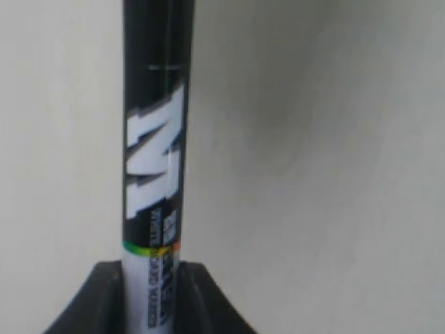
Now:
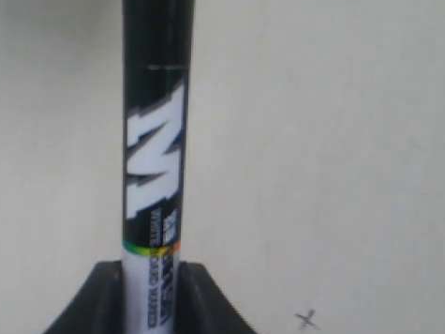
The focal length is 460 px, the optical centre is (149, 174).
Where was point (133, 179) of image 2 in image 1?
moved
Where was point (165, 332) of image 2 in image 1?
moved
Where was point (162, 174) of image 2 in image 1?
moved
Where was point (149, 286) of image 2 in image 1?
moved
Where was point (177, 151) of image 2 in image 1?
moved
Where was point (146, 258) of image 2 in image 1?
moved
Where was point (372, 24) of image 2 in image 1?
out of view
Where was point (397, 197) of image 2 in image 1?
out of view
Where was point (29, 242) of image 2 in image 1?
[260, 250]
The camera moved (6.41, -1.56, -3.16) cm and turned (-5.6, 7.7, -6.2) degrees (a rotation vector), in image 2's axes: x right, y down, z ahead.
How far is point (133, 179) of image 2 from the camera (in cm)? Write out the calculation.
In image 1: it moved, so can't triangulate
Estimated depth ≈ 9.1 cm
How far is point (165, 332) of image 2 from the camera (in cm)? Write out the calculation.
In image 1: it moved, so can't triangulate
Estimated depth ≈ 10.4 cm
